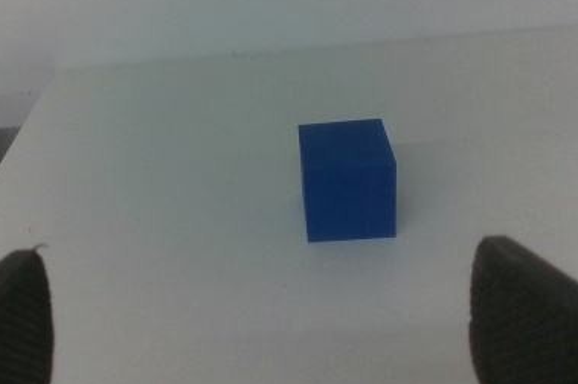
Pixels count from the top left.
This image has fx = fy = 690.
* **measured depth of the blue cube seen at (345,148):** 38.3 centimeters.
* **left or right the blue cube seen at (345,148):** Right.
